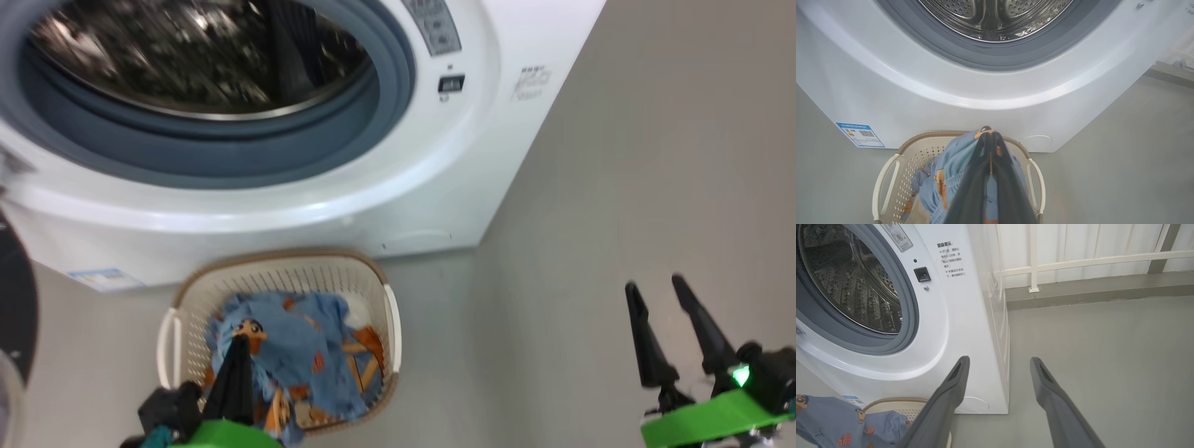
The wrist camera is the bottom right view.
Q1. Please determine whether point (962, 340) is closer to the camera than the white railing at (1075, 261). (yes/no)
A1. Yes

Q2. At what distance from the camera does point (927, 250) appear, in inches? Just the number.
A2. 8.2

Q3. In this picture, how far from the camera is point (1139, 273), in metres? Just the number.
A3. 1.011

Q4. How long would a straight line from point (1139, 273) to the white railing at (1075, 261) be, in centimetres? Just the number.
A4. 51.7

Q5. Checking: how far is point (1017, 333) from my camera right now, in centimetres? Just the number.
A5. 82.2

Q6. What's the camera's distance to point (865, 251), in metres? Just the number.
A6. 0.547

